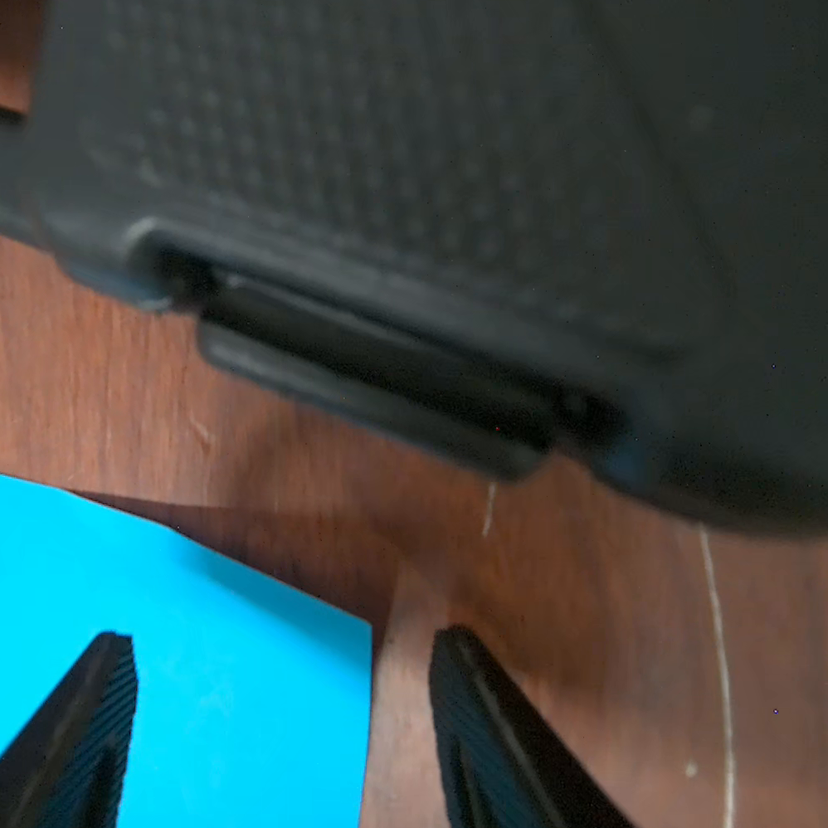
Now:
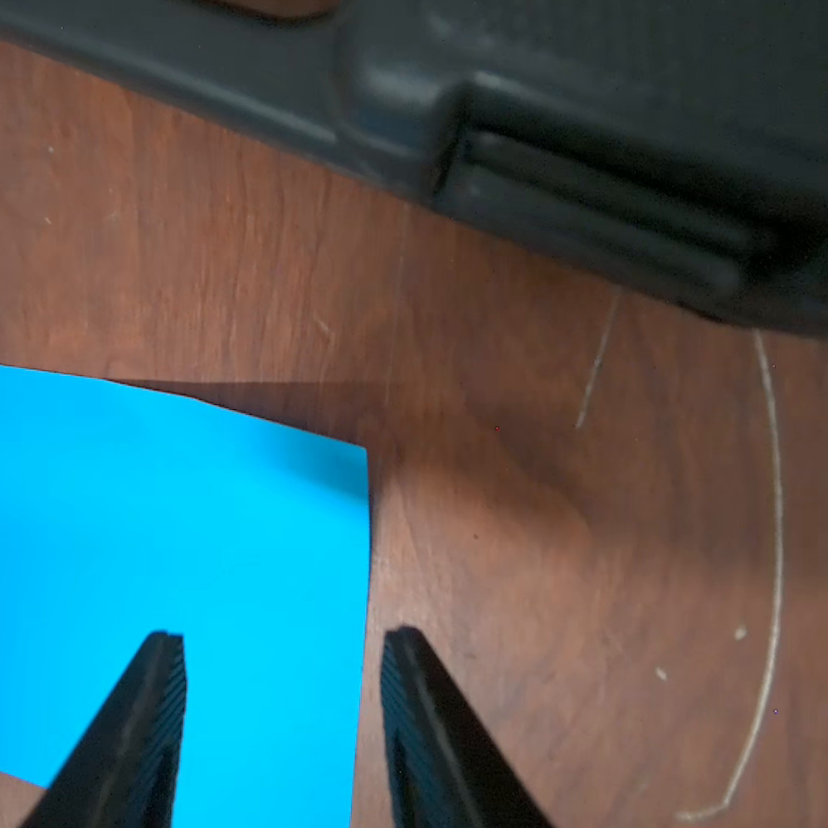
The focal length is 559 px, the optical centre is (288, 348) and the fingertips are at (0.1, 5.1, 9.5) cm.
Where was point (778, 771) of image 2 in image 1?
out of view
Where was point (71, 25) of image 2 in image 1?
out of view
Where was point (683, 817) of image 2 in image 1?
out of view
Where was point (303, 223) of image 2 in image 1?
[170, 319]
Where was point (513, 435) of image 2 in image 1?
[419, 548]
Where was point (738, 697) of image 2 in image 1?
out of view
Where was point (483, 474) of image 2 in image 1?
[386, 589]
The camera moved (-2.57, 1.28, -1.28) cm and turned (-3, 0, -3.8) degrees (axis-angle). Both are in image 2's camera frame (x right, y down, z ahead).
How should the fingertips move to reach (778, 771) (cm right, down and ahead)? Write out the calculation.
In image 1: out of view, so can't triangulate
Depth by eye ≈ 11.2 cm
Right of the camera ≈ 9.9 cm
Down from the camera ≈ 8.0 cm
From the fingertips = (right, down, depth) − fingertips = (9.9, 8.0, 11.2) − (0.1, 5.1, 9.5) = (9.8, 2.9, 1.7) cm
Between the fingers? no
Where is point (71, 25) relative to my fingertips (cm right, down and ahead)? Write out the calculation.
In image 1: out of view, so can't triangulate
Depth by eye ≈ 8.5 cm
Right of the camera ≈ -3.3 cm
Down from the camera ≈ -4.6 cm
From the fingertips = (right, down, depth) − fingertips = (-3.3, -4.6, 8.5) − (0.1, 5.1, 9.5) = (-3.4, -9.7, -1.0) cm
Between the fingers? no
